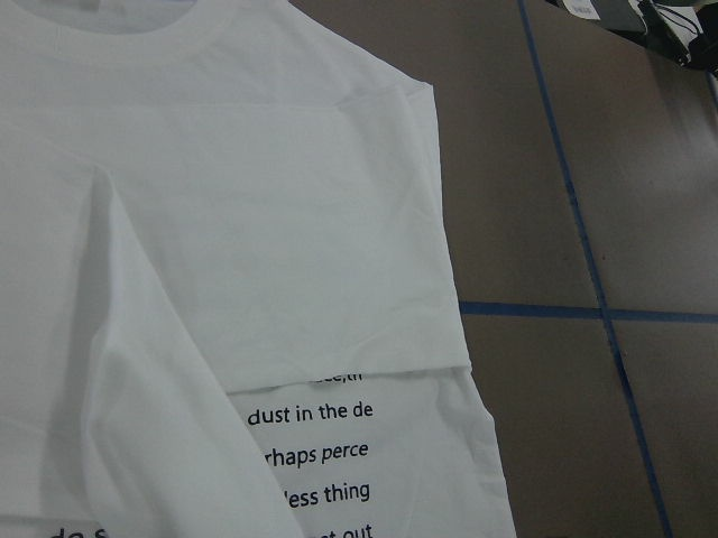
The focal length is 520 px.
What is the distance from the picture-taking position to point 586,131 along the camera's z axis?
577 millimetres

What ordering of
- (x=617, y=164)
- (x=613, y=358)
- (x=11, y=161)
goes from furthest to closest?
(x=617, y=164)
(x=613, y=358)
(x=11, y=161)

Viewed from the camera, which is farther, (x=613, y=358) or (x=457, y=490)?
(x=613, y=358)

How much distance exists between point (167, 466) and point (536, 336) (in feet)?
0.966

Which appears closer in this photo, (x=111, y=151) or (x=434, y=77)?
(x=111, y=151)

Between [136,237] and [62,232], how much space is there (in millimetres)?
36

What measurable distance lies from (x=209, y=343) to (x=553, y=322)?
0.945ft

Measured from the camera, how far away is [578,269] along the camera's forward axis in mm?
480

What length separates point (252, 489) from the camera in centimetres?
26.7

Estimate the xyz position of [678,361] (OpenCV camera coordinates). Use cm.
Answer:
(31.0, 8.7, 50.6)

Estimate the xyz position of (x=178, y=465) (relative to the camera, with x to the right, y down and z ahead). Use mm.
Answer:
(-88, 95, 255)

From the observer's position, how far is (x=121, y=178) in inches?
11.87

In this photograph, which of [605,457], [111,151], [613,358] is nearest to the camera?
[111,151]

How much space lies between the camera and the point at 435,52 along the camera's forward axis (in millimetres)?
494

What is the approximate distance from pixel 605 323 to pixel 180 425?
14.86 inches

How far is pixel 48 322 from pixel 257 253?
11.8 cm

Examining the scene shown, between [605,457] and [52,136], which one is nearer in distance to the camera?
[52,136]

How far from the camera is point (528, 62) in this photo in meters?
0.569

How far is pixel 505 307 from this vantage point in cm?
41.8

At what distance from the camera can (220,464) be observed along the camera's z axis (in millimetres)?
264

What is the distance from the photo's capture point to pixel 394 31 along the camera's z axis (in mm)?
473

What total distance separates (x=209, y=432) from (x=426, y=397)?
146mm

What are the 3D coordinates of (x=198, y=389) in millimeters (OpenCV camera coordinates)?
(-84, 61, 273)
